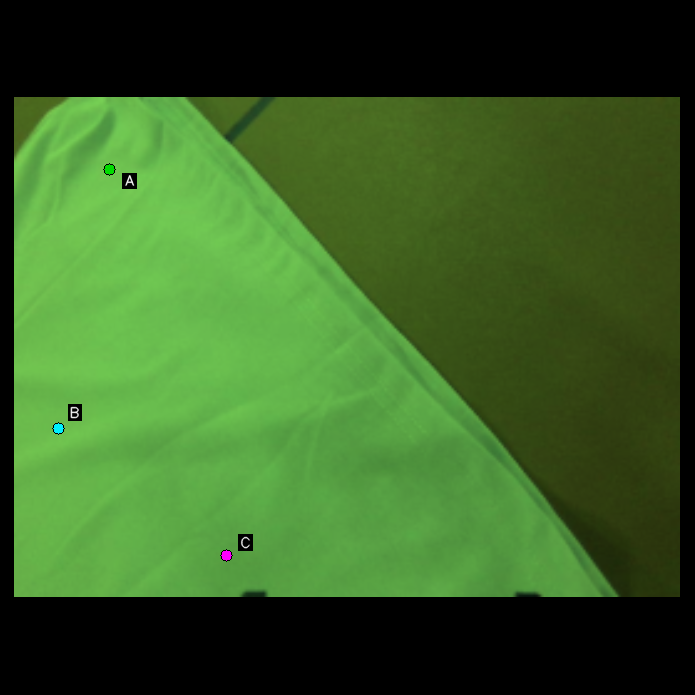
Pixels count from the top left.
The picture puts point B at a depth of 313 mm.
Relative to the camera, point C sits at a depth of 243 mm.
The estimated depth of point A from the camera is 366 mm.
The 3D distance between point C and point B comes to 155 mm.
